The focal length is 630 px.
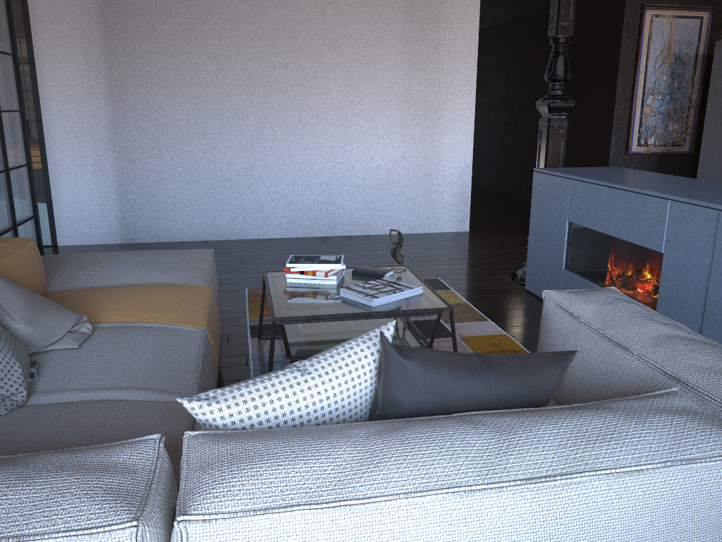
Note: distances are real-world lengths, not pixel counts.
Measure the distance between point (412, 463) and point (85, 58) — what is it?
5421 millimetres

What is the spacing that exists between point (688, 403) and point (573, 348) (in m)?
0.51

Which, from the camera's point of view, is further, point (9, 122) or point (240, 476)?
point (9, 122)

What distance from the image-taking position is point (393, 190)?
617cm

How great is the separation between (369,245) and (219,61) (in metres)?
2.12

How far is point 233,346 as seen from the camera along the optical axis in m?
3.30

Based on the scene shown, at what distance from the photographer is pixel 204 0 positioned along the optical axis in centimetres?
542

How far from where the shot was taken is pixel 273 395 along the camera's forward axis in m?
1.21

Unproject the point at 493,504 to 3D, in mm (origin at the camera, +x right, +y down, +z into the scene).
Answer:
(211, 367, 999)

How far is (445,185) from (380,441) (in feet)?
17.6

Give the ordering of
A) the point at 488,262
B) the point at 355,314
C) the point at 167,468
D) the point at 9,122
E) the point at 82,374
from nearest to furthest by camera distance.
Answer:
the point at 167,468 < the point at 82,374 < the point at 355,314 < the point at 9,122 < the point at 488,262

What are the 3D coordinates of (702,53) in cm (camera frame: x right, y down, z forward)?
(348, -225, 637)

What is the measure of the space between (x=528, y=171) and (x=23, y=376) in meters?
7.49

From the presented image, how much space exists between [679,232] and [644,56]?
4.24 m

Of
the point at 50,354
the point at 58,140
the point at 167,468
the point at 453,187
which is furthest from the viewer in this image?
the point at 453,187

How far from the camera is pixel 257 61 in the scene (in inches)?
222

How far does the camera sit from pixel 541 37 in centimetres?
785

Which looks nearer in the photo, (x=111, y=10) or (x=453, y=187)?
(x=111, y=10)

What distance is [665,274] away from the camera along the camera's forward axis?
2.90 metres

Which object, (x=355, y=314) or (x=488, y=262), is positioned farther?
(x=488, y=262)

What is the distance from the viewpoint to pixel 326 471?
1.00 meters

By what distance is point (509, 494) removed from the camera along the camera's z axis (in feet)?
3.30

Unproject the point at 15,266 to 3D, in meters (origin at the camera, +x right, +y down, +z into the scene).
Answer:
(-1.45, -0.04, 2.61)
